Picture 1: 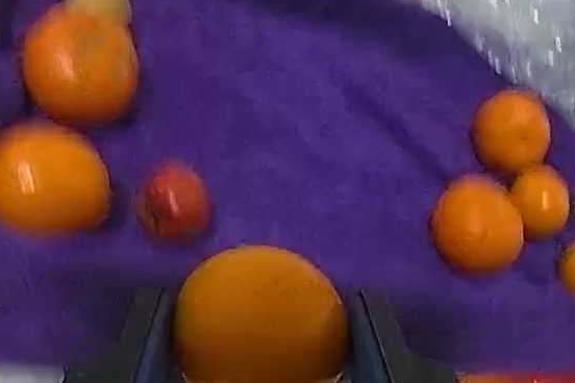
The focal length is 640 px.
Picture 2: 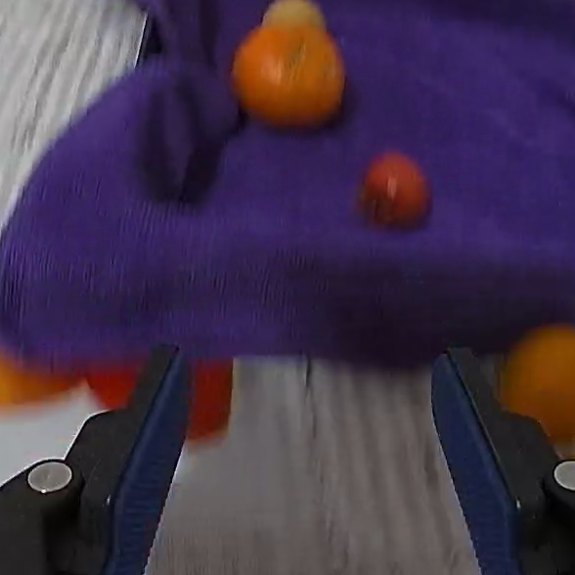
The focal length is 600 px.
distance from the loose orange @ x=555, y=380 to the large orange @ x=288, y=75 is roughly 13.1 cm
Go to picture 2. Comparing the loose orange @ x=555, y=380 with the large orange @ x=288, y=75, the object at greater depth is the large orange.
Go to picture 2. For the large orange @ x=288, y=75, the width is 4.0 cm.
